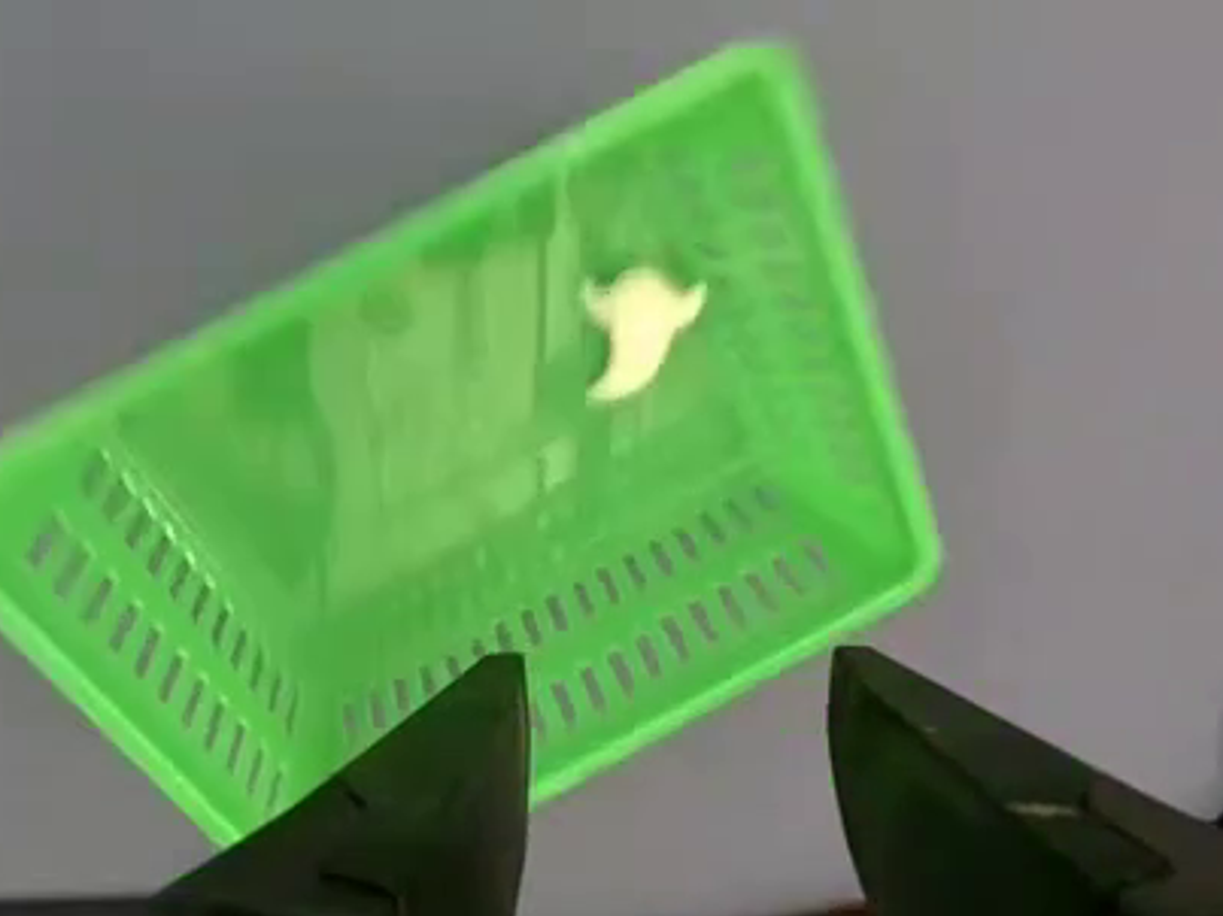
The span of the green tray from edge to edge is 150 millimeters.
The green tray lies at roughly 201 millimeters from the camera.
